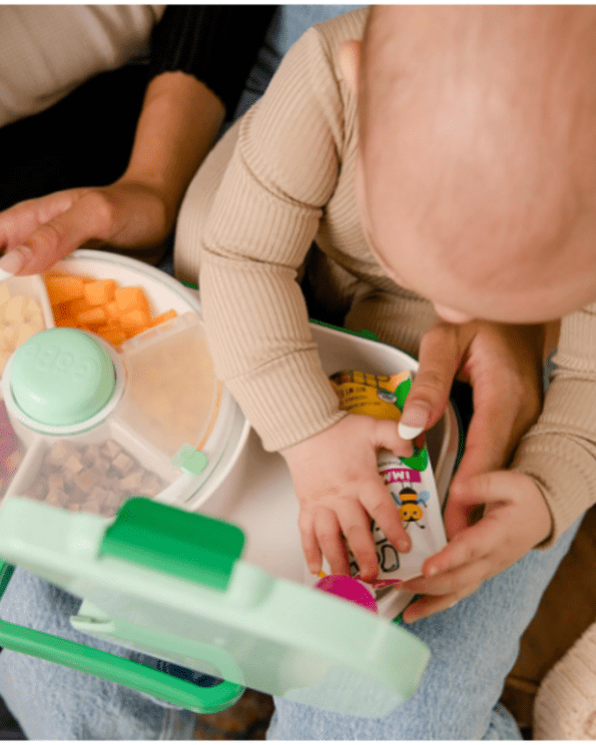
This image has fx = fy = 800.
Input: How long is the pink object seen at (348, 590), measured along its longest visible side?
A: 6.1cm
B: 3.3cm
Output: B
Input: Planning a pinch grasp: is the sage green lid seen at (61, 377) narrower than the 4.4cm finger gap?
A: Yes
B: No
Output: B
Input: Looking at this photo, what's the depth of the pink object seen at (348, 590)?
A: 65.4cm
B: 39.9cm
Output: B
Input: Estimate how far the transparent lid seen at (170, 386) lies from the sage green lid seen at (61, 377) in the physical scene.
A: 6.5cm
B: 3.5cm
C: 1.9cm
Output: A
